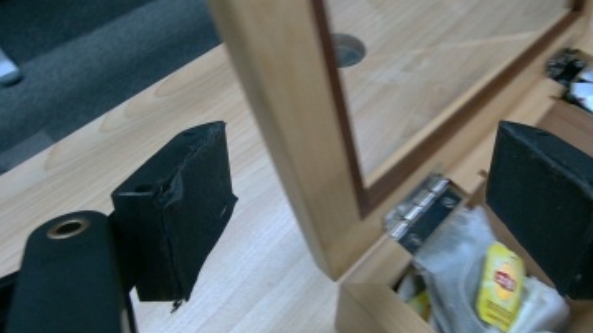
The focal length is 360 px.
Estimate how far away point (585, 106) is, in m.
0.186
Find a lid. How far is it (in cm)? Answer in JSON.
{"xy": [448, 20], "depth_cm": 36.3}
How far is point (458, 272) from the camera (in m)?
0.141
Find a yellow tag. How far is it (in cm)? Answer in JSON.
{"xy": [504, 267], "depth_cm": 15.3}
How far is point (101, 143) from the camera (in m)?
0.259
